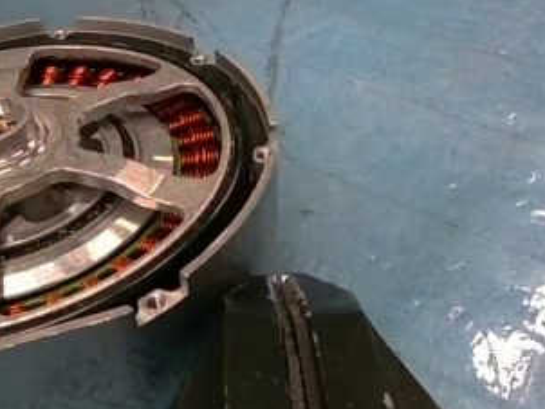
In the actual world, the spoked rotor @ (x=60, y=172) is how far from the spot at pixel (x=518, y=323)? Tell me briefly.
The distance is about 83mm.
In the actual world, the spot at pixel (x=415, y=294) is how far from the spot at pixel (x=369, y=330)? Tell me briefly.
The distance is about 52mm.
In the actual world, the spot at pixel (x=163, y=209) is how far from the spot at pixel (x=35, y=341)? Tell me briefly.
The distance is about 32mm.
In the actual world, the spot at pixel (x=309, y=190) is how far from the spot at pixel (x=38, y=161)? Tell me briefly.
The distance is about 62mm.
How far from the camera would you say the spoked rotor @ (x=60, y=172) is? Tell me briefly.
Roughly 113mm.
Checking: how far is the spot at pixel (x=415, y=294) from my camera right now? Tell me briefly.
132mm, roughly.
How far away from the viewer does the spot at pixel (x=369, y=330) sit? Tell me briefly.
Around 82mm.
Could you estimate how far the spot at pixel (x=38, y=161) is from the camera? Tell me briefly.
114mm from the camera.
